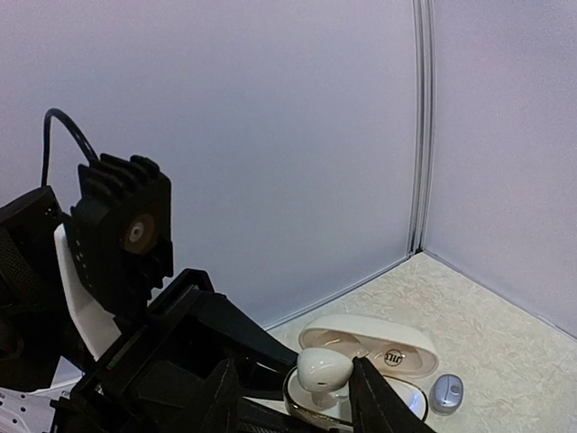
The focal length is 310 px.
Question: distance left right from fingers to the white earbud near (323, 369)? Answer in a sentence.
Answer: Compared with the fingertips, the white earbud near (323, 369) sits off to the side by 0.9 centimeters to the right.

